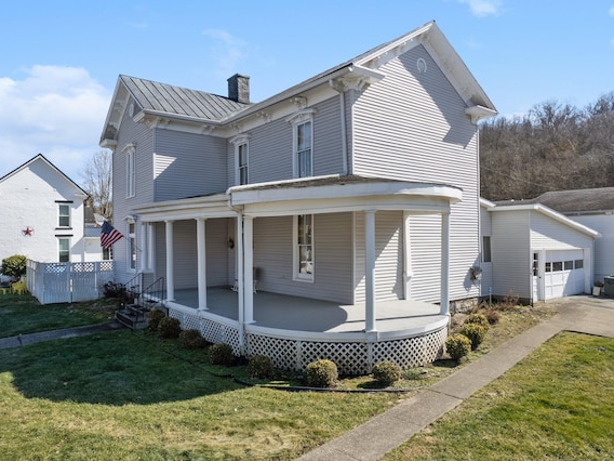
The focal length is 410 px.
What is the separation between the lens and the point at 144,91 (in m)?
16.1

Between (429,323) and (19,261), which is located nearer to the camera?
(429,323)

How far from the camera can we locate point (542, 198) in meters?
26.1

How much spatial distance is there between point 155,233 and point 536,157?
40.5m

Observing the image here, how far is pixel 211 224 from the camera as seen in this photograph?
15.9 metres

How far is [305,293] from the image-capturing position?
12517mm

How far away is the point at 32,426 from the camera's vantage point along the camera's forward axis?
5.90 meters

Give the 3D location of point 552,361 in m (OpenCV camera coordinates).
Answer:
(5.36, 2.87, 9.04)

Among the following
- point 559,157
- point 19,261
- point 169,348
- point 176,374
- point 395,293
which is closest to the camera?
point 176,374

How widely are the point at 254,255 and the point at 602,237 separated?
57.4 ft

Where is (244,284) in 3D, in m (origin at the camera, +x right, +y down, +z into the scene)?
(-1.42, 1.22, 9.27)

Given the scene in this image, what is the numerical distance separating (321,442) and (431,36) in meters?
12.3

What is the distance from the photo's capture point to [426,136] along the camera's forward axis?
13.4 metres

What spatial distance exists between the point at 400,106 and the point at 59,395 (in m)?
11.2

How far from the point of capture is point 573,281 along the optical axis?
1861 cm

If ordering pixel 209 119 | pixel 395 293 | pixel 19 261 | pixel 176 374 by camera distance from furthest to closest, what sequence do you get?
pixel 19 261, pixel 209 119, pixel 395 293, pixel 176 374

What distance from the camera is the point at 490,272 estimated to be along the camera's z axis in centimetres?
1668

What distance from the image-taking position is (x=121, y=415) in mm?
6314

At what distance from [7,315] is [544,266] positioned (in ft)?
67.7

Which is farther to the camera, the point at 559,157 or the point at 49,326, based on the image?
the point at 559,157

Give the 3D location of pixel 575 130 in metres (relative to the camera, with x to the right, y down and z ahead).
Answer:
(27.72, -10.33, 42.83)

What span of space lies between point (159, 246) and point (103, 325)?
3760mm

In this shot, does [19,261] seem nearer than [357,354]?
No
